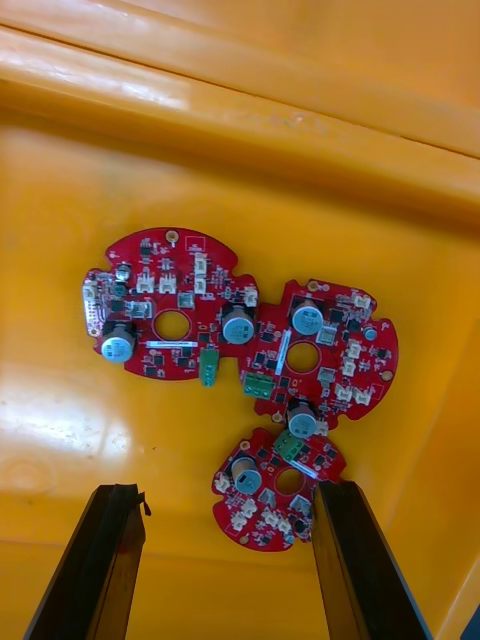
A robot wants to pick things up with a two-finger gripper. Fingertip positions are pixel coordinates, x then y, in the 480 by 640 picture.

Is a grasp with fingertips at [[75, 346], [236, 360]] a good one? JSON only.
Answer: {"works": true}

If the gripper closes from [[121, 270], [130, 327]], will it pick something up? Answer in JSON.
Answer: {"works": false, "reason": "too_narrow"}

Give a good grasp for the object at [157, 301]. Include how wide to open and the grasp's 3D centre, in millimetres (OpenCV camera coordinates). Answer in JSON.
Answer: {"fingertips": [[179, 375], [215, 221]], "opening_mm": 89, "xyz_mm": [-18, -4, 213]}

